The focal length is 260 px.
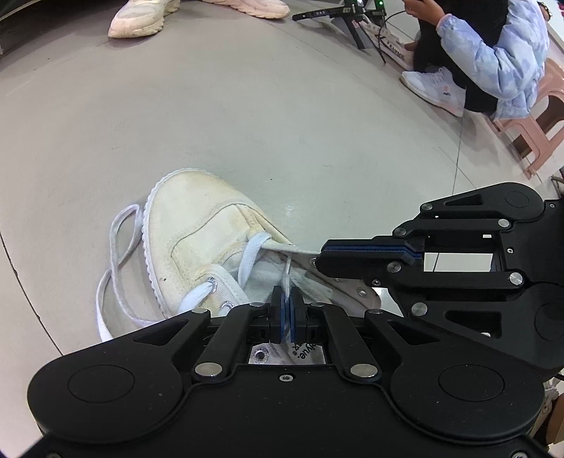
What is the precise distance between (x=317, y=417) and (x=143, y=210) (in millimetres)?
208

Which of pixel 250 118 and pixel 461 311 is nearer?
pixel 461 311

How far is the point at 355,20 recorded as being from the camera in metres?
0.48

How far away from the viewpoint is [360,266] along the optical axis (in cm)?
14.6

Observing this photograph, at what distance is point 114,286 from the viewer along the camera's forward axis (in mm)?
167

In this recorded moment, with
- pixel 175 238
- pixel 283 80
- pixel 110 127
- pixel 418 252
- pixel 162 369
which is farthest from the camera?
pixel 283 80

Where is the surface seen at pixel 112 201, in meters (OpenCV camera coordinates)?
(-0.147, -0.028, 0.194)

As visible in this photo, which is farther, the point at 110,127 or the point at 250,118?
the point at 250,118

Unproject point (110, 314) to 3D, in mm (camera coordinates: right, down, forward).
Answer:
(-127, 59, 158)

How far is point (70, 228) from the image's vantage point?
0.17 meters

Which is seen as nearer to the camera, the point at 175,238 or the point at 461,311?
the point at 461,311

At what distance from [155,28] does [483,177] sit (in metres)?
0.75

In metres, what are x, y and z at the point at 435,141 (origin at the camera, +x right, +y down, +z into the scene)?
(0.312, -0.190, 0.456)

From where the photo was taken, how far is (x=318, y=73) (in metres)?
0.40

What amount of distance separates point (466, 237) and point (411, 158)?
30.0cm

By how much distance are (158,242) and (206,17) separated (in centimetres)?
51.1

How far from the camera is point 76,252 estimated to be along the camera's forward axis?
6.48 inches

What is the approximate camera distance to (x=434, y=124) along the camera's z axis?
49.8cm

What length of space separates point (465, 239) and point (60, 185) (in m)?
0.32

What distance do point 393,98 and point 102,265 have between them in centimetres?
56.7

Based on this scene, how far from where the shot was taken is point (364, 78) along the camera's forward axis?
0.46 meters

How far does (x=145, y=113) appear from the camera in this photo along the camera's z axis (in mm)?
243

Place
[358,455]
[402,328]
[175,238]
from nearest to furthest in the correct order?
[358,455]
[402,328]
[175,238]
